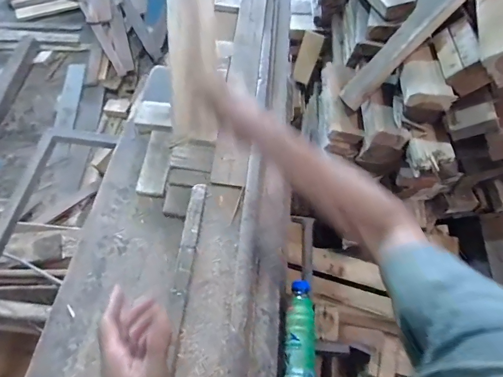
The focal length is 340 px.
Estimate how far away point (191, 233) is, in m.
0.764
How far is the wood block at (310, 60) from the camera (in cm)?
116.1
